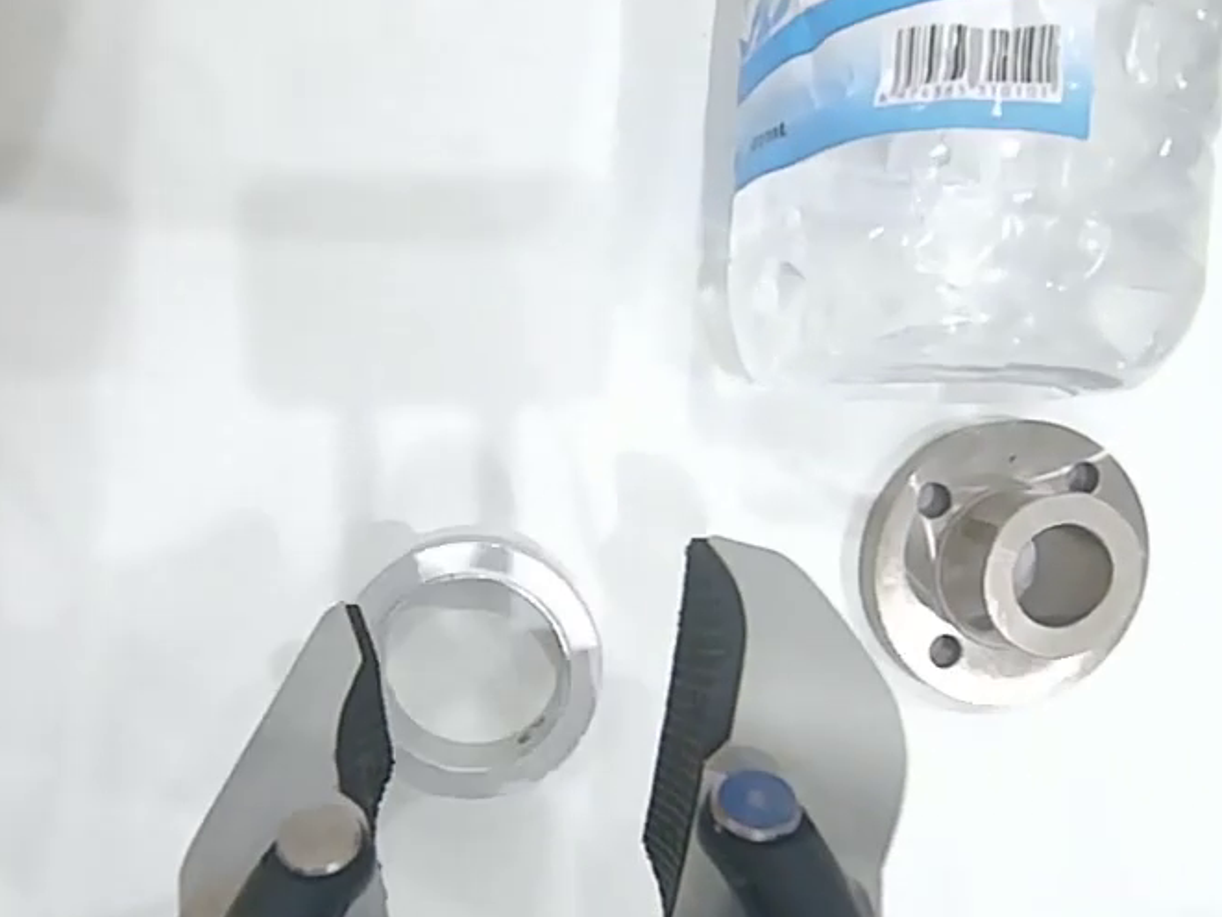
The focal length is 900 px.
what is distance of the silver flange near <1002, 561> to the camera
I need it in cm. approx. 16.0 cm
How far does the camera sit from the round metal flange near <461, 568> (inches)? approx. 6.5 in
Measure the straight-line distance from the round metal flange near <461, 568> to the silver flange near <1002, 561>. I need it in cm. approx. 9.8 cm
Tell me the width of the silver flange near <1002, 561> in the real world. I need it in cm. approx. 5.2 cm
